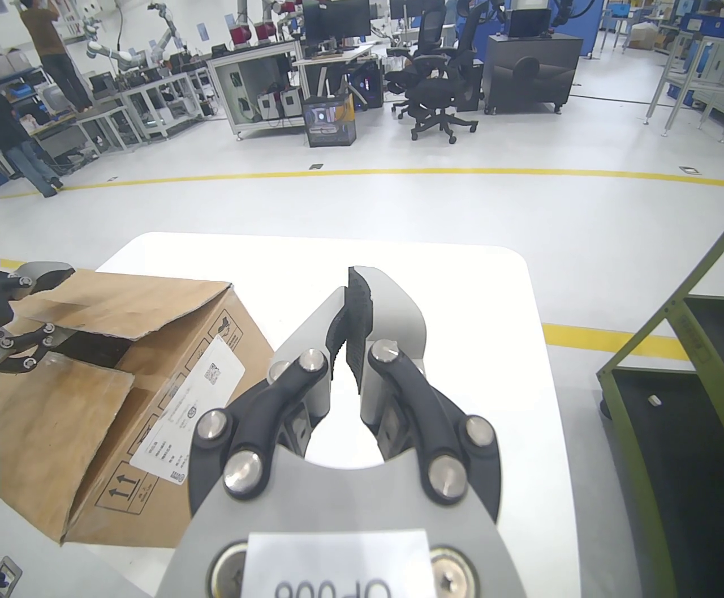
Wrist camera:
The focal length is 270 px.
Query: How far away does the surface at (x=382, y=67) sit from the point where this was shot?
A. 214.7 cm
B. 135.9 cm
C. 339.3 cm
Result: C.
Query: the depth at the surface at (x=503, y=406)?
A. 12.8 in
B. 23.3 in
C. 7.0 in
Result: A.
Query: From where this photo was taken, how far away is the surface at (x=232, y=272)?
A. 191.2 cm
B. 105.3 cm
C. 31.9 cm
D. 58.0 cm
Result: D.
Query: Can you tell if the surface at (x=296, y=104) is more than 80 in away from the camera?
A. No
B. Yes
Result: B.
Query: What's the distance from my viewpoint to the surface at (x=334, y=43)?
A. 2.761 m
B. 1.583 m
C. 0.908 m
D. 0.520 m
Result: A.
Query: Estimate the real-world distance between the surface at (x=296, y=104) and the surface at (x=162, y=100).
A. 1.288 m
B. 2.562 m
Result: B.
